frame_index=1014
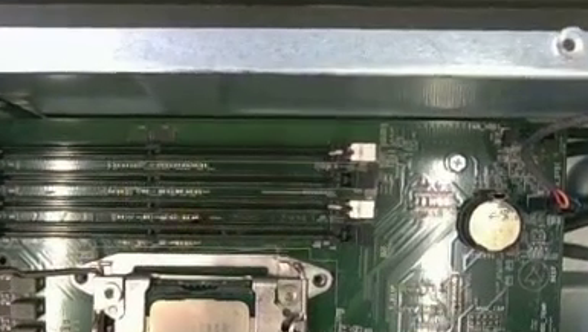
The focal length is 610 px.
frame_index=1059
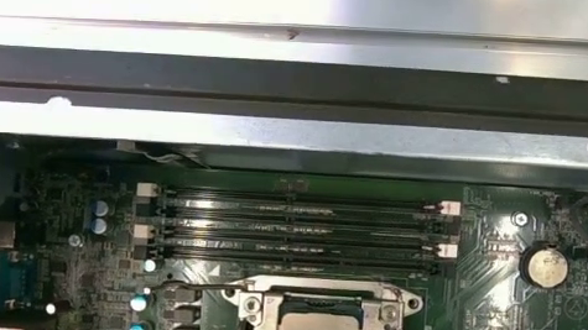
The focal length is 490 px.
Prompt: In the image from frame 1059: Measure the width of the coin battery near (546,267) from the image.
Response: 1.0 inches

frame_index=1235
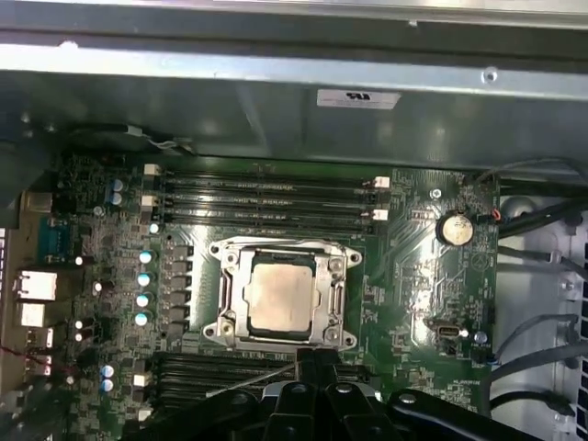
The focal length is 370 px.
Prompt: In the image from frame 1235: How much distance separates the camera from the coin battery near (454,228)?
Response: 9.5 inches

